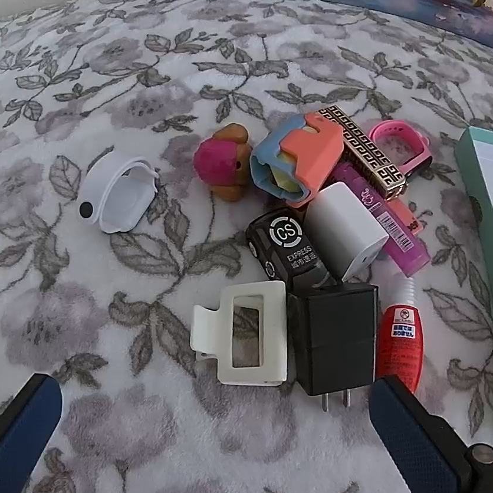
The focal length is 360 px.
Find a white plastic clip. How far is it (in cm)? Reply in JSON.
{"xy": [210, 340], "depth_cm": 18.5}
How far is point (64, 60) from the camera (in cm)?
34.2
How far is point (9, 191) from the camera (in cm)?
26.5
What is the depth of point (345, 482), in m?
0.169
